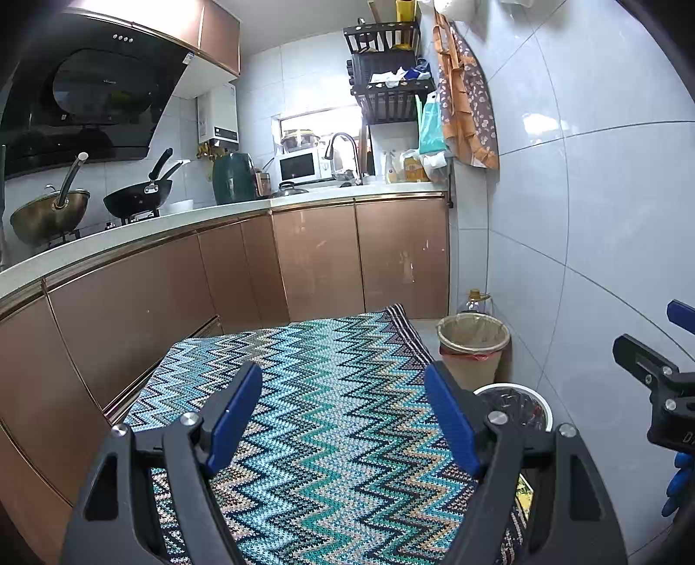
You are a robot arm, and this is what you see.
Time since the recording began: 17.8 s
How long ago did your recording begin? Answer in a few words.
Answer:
17.8 seconds ago
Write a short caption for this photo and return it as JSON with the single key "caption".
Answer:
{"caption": "A kitchen with brown cabinets and a zigzag-patterned cloth in front of an open gripper"}
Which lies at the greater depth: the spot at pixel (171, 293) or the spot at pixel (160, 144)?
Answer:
Between the spot at pixel (171, 293) and the spot at pixel (160, 144), the one lying at greater depth is the spot at pixel (160, 144).
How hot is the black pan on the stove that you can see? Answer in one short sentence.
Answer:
I can't tell the pan's temperature from a photo.
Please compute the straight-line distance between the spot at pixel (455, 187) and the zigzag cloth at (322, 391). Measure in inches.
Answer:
The Euclidean distance from the spot at pixel (455, 187) to the zigzag cloth at (322, 391) measures 37.9 inches.
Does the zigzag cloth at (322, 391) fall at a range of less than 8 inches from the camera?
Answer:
No
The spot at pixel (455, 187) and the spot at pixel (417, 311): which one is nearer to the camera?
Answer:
Of the spot at pixel (455, 187) and the spot at pixel (417, 311), the one in front from the camera's view is the spot at pixel (455, 187).
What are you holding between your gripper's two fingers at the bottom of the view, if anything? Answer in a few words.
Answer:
Nothing, they're empty
